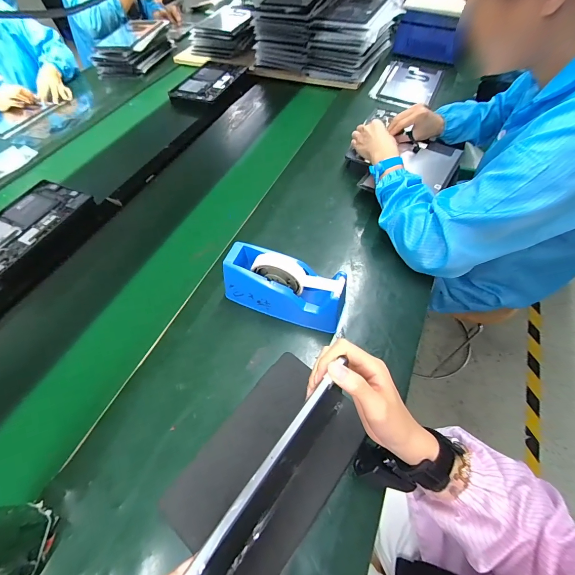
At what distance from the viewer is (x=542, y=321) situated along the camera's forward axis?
122.8 centimetres

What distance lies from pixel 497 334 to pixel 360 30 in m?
1.186

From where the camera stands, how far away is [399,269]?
0.570m

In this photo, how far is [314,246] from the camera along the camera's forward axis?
0.607 metres

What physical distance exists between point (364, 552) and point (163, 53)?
1.615 m

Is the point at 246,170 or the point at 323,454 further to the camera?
the point at 246,170

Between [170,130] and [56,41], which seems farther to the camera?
[56,41]

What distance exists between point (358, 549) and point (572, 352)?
1271 millimetres

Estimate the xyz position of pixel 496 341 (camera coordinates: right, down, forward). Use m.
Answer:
(0.842, 0.220, 1.176)

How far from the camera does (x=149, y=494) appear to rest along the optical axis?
0.371 m

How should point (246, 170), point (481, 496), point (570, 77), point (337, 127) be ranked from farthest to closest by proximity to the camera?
1. point (337, 127)
2. point (246, 170)
3. point (570, 77)
4. point (481, 496)

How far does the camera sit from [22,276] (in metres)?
0.551

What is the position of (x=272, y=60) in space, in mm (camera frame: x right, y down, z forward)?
(-55, -801, 1031)

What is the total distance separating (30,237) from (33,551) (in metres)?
0.553

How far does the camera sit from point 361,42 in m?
0.885

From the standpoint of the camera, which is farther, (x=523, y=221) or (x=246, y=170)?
(x=246, y=170)

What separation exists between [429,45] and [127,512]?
148.3 cm

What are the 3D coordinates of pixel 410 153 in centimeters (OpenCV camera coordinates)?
(31.1, -34.1, 73.9)

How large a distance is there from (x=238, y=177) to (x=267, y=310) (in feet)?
1.188

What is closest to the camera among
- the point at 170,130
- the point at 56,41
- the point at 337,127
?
the point at 337,127

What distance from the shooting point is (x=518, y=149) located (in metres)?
0.443

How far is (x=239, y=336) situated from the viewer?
0.487m

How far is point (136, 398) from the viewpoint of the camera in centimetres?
43.0
